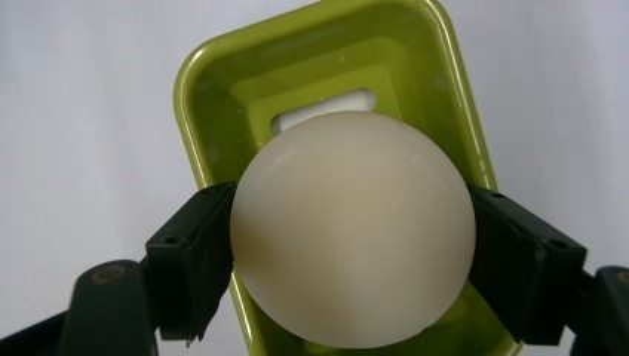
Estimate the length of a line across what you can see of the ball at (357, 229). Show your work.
True size ~ 5.9 cm
Endpoints: (230, 229), (473, 229)
Apparent size = 473 - 230 = 243 px
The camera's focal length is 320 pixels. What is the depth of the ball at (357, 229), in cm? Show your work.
Distance = focal length * true size / apparent size = 320 * 5.9 / 243 = 7.8 cm
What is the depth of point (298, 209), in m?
0.075
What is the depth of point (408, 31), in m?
0.106
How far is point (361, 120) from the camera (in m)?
0.075
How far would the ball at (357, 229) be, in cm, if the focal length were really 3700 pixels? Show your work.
Distance = focal length * true size / apparent size = 3700 * 5.9 / 243 = 89.8 cm
